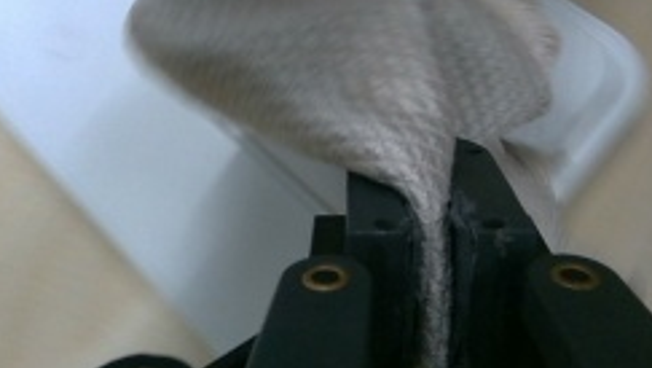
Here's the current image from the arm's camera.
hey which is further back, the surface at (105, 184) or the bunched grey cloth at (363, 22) the surface at (105, 184)
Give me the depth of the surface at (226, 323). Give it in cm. around 13.5 cm
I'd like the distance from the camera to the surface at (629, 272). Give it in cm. around 13.8 cm
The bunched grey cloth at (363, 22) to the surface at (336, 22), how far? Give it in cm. around 0.4 cm
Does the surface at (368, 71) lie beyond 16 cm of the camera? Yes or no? no
